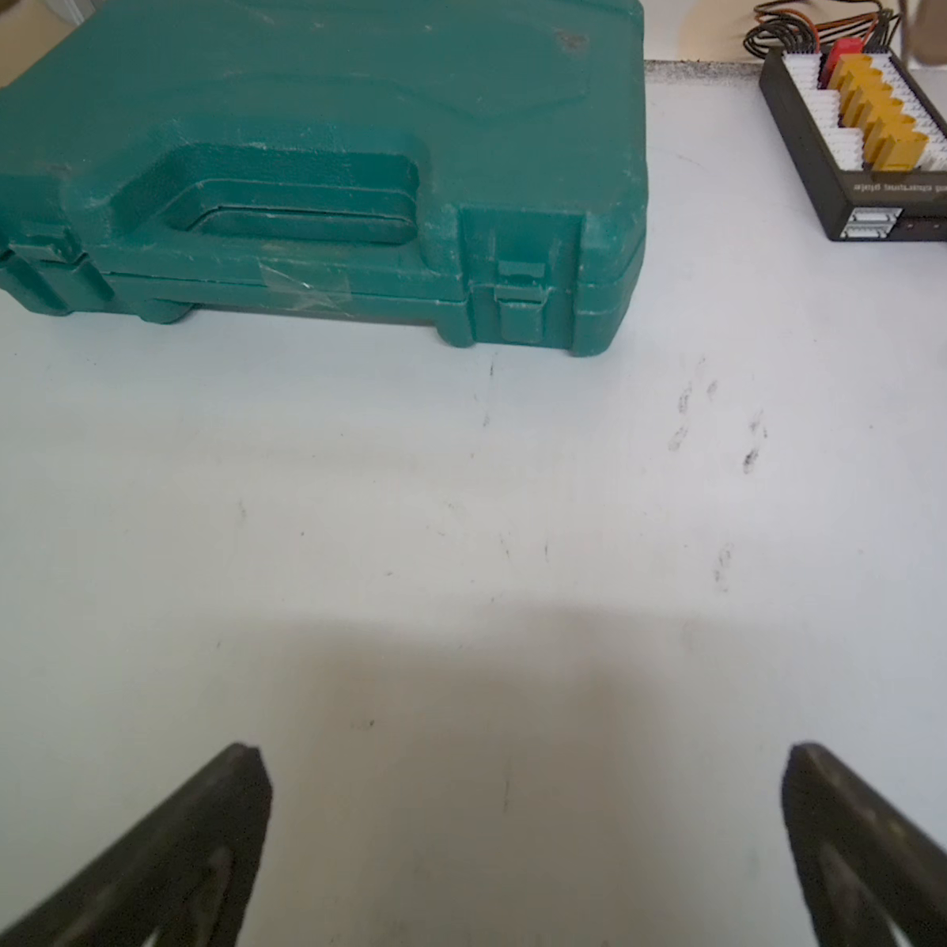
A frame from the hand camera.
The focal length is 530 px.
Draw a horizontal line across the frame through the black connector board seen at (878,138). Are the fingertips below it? yes
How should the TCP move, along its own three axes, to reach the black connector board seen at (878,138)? right by 6.2 in, then up by 4.1 in, then forward by 8.3 in
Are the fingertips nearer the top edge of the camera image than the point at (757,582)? no
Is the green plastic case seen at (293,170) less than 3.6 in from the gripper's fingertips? no
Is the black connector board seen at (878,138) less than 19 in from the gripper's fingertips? yes
